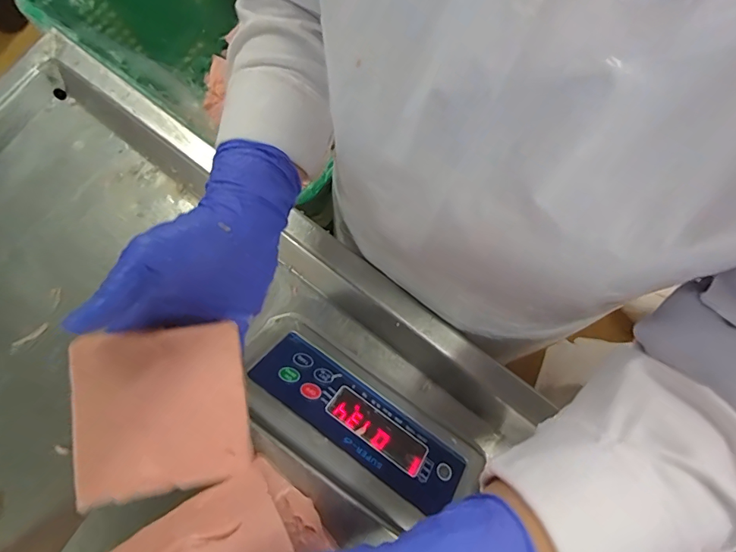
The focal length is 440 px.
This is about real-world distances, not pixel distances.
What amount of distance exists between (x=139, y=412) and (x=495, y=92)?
0.243 m

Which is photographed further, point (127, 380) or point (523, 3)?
point (127, 380)

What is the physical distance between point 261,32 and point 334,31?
0.106 m

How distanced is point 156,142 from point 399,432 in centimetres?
40.5

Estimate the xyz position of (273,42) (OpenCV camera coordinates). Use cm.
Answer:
(-6.5, -16.1, 30.1)

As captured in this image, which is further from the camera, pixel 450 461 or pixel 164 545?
pixel 450 461

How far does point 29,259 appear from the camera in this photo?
470 millimetres

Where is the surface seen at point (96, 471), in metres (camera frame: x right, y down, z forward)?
(-0.146, 0.105, 0.235)

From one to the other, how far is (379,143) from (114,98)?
1.283 feet

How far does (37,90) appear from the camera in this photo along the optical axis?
0.498m

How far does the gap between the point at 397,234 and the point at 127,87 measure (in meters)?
0.376

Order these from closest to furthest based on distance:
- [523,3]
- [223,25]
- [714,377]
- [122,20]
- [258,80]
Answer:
[523,3]
[714,377]
[258,80]
[122,20]
[223,25]

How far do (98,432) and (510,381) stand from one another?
1.092ft

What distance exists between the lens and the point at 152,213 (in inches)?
18.99

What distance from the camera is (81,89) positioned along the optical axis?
0.500 m

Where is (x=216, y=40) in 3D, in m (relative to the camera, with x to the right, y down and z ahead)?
(-0.303, -0.472, 0.874)

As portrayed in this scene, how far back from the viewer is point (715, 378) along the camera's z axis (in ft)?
0.677

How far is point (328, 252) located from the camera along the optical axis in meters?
0.434

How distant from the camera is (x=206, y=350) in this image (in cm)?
25.8

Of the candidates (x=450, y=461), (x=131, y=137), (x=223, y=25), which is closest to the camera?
(x=450, y=461)

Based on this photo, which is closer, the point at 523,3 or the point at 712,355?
the point at 523,3

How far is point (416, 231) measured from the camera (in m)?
0.291

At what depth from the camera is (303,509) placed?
0.272 meters
